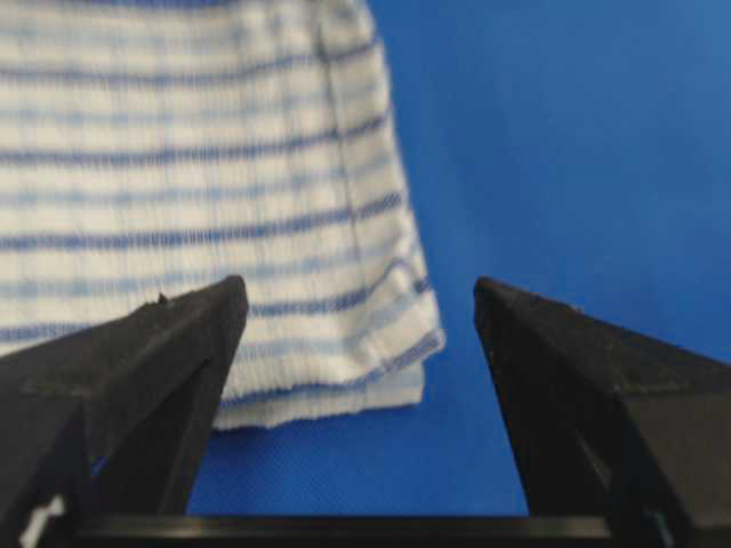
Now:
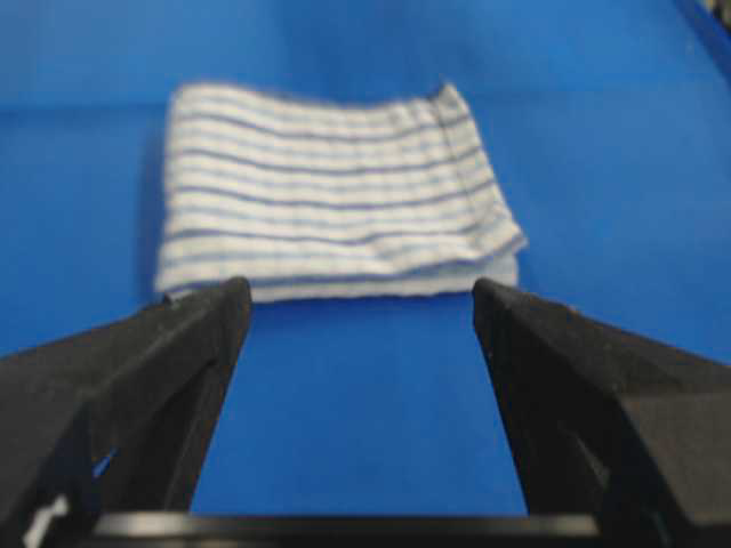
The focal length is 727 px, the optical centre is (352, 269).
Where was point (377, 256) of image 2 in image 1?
hidden
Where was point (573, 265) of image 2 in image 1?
hidden
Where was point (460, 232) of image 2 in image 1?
[332, 307]
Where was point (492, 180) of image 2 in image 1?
[401, 195]
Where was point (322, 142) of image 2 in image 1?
[98, 85]
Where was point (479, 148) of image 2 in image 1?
[385, 119]
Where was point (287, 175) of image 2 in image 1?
[22, 165]
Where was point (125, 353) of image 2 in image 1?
on the gripper
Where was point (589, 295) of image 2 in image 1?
hidden
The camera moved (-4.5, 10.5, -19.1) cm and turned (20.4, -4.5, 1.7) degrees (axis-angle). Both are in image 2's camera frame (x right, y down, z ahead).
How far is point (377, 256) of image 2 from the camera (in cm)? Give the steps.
In image 1: hidden, so can't triangulate
Depth by eye ≈ 38.1 cm
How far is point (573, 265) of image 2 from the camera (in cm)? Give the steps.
In image 1: hidden, so can't triangulate
Depth by eye ≈ 38.0 cm
